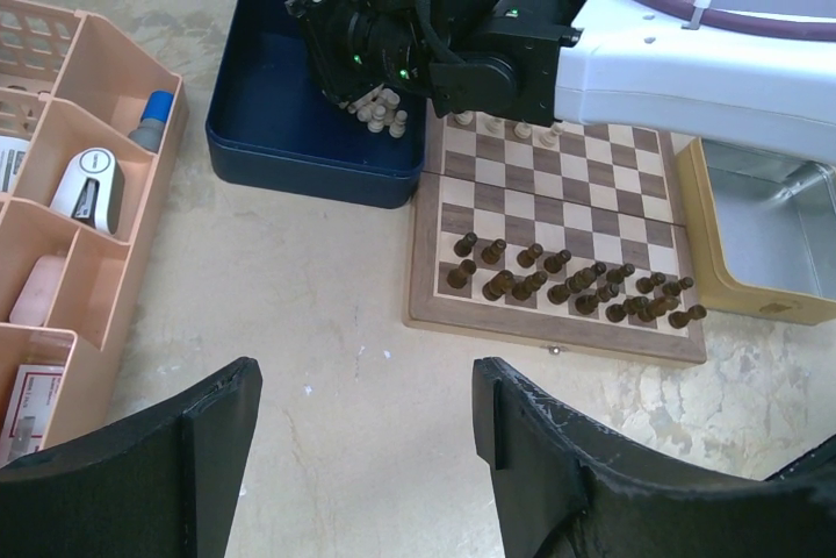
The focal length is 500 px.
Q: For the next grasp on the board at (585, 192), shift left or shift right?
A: right
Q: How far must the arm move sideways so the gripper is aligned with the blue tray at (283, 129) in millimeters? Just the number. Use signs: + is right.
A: -101
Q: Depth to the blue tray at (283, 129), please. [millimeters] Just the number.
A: 475
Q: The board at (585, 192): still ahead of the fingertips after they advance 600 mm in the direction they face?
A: No.
